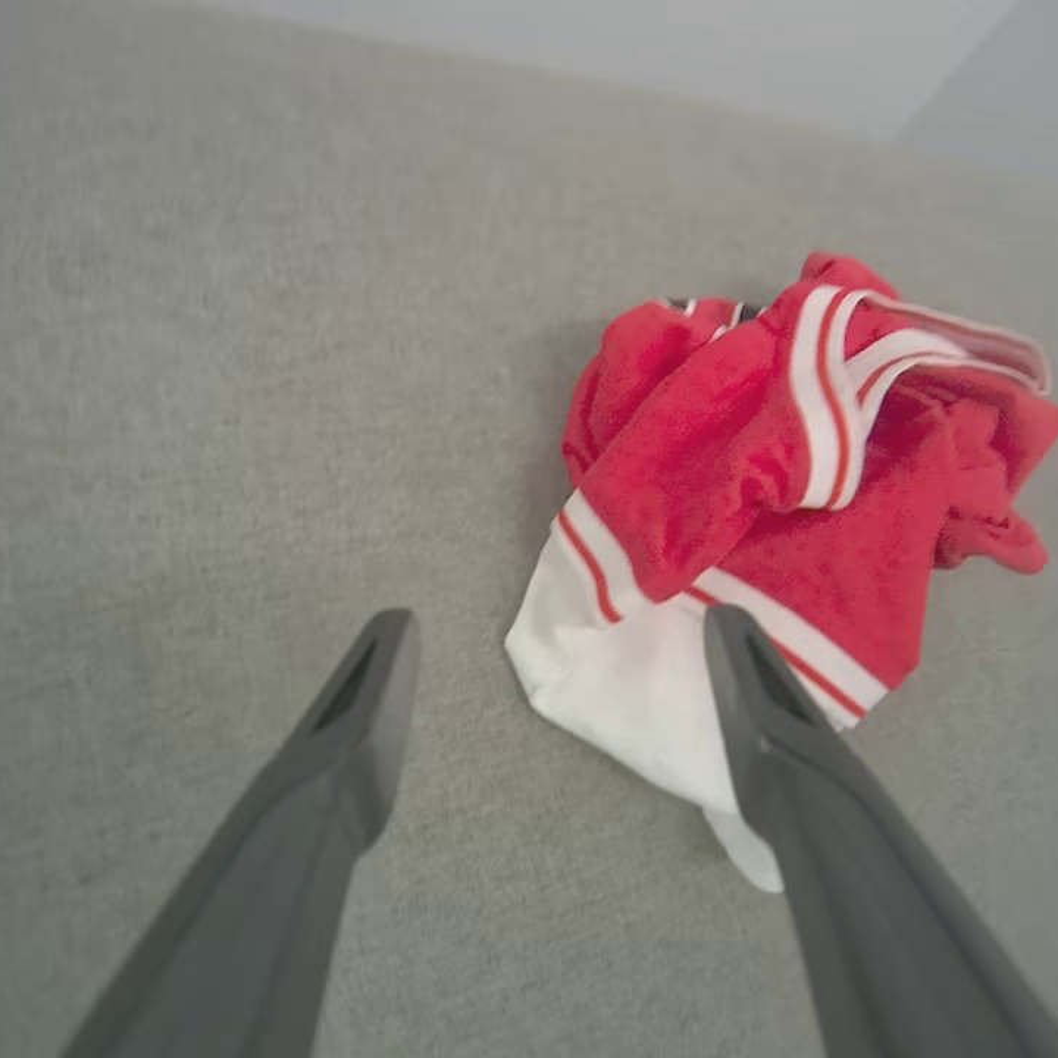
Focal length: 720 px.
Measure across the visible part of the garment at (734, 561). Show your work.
True size ≈ 18.6 cm
Endpoints: (592, 742), (931, 312)
Apparent size = √((931 - 592)² + (742 - 312)²) = 548 px
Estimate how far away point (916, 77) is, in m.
0.634
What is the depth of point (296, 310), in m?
0.241
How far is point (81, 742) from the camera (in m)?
0.176
